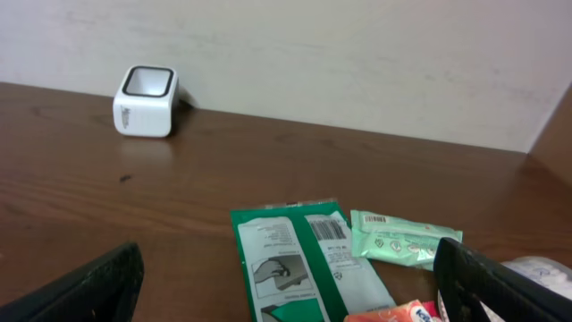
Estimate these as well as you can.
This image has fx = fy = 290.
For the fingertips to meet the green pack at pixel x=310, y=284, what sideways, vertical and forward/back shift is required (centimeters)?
right by 2.4 centimetres, down by 14.2 centimetres, forward by 12.1 centimetres
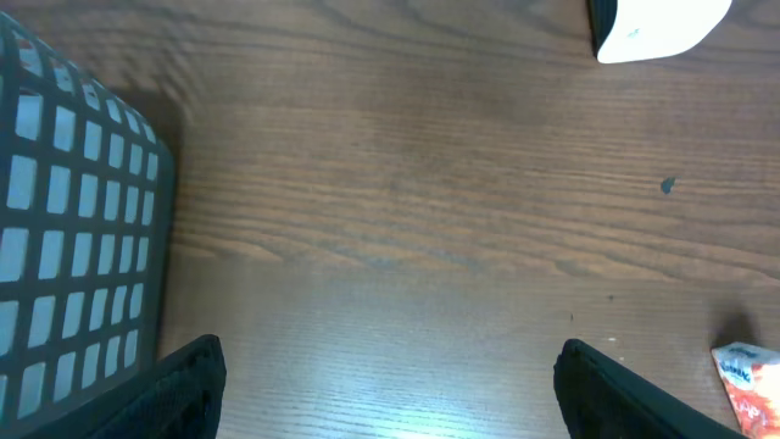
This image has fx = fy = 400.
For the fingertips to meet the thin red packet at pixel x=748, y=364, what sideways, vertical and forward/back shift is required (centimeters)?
right by 26.8 centimetres, down by 15.5 centimetres, forward by 14.7 centimetres
